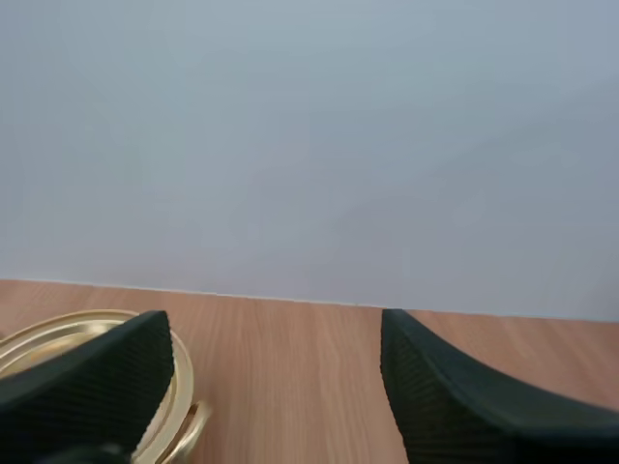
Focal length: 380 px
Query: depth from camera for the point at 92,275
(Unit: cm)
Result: The point at 92,275 sits about 48 cm away.
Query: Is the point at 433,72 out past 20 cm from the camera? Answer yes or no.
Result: Yes.
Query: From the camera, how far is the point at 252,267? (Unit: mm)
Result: Maybe 476 mm.
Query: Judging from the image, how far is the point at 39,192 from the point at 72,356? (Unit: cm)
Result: That's roughly 44 cm.
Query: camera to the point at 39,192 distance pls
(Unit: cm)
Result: Looks like 42 cm.
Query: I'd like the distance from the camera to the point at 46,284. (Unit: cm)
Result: It's roughly 48 cm from the lens.
